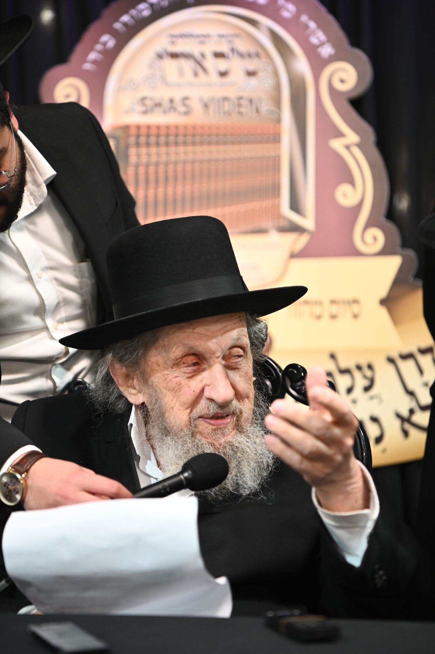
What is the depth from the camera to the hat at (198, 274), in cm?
170.0
